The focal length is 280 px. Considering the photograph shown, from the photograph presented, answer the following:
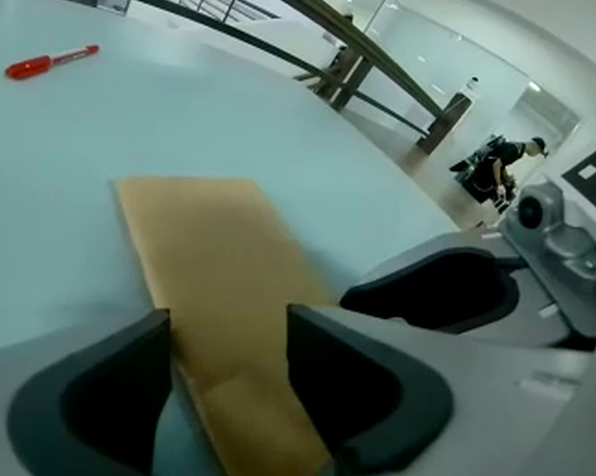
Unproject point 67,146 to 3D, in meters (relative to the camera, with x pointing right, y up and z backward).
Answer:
(-0.144, 0.053, -0.130)

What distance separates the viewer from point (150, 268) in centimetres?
12.7

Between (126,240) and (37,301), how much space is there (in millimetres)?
54

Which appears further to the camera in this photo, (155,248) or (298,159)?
(298,159)

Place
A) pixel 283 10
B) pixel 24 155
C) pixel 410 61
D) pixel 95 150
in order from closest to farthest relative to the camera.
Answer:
pixel 24 155 → pixel 95 150 → pixel 283 10 → pixel 410 61

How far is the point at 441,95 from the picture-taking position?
4129 millimetres

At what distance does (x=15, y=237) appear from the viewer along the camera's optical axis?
85 mm

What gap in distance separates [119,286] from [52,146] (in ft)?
0.345

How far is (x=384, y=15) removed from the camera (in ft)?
13.624

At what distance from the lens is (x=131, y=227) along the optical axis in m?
0.132

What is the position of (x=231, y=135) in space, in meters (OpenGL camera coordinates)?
(-0.068, 0.108, -0.275)

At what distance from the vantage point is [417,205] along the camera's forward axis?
1.719 feet

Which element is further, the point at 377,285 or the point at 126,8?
the point at 126,8

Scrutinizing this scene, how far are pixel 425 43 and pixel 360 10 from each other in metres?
1.257

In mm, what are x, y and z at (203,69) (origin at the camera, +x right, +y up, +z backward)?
(-148, 280, -389)

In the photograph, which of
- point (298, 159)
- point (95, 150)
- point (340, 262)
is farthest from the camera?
point (298, 159)

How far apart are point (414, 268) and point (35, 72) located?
326 millimetres

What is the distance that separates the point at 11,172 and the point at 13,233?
0.139 feet

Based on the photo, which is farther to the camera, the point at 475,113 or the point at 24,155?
the point at 475,113

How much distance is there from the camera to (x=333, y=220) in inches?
11.09

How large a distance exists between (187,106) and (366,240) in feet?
0.785

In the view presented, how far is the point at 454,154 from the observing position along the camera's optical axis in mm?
4199

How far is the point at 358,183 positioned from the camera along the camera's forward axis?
40.7cm
